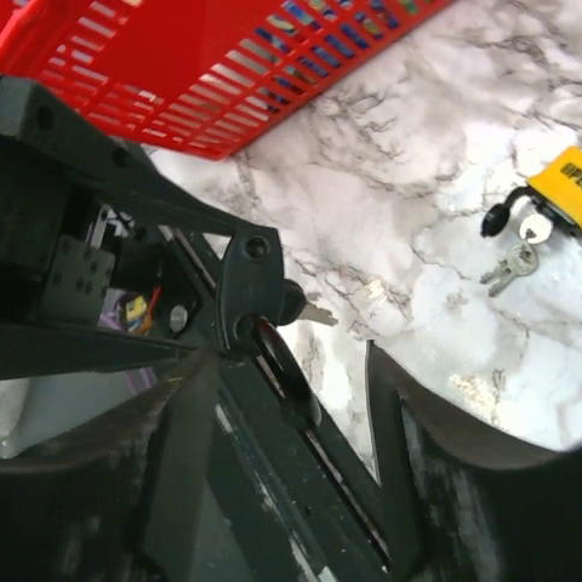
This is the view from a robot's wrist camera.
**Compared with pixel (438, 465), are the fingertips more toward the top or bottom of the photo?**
top

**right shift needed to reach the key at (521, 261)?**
yep

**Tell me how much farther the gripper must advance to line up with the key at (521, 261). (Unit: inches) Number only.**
5

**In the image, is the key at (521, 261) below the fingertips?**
nope

